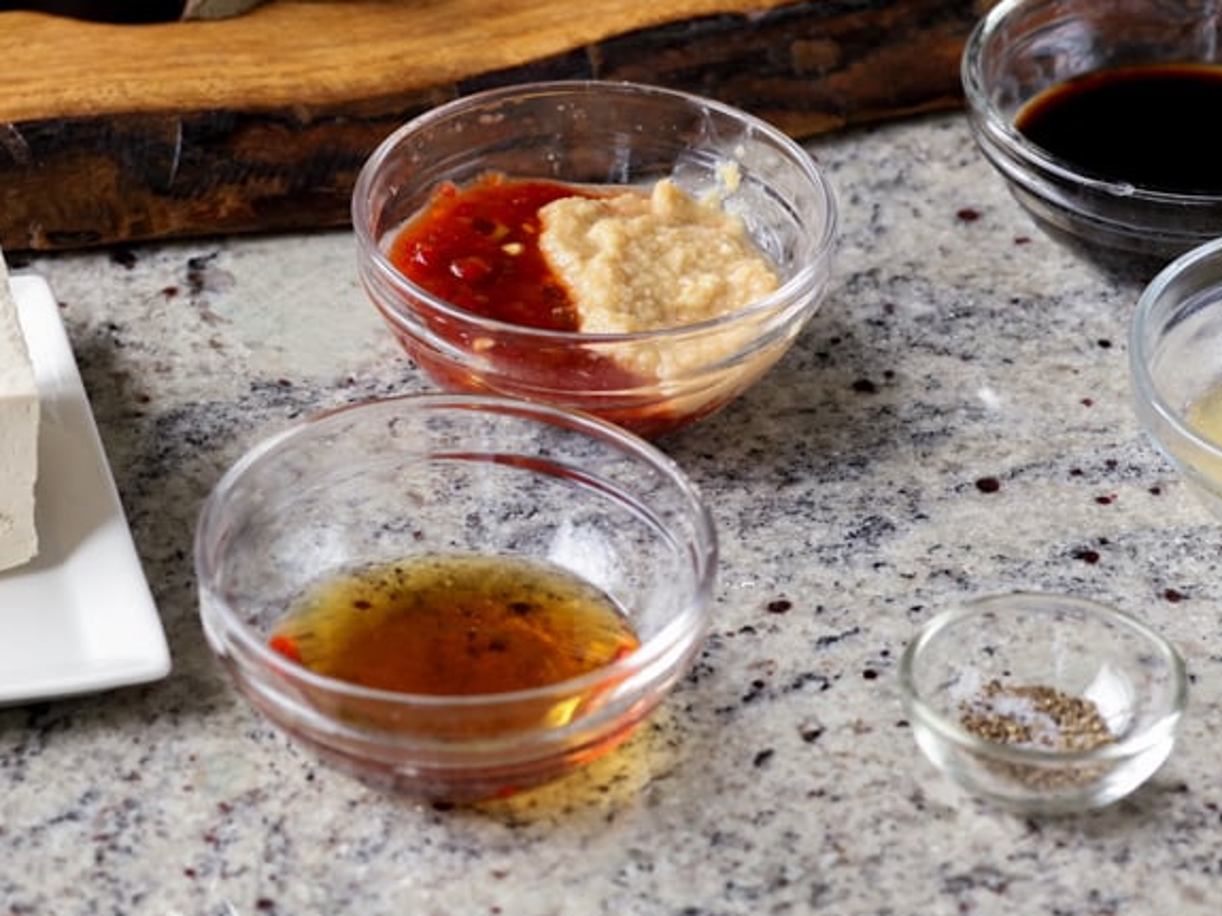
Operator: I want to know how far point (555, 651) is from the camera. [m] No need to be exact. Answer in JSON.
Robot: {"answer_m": 0.89}
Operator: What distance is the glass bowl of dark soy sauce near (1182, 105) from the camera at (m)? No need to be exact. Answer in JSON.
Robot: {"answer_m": 1.03}
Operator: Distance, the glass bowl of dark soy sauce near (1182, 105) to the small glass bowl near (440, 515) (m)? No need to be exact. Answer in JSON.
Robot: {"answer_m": 0.21}
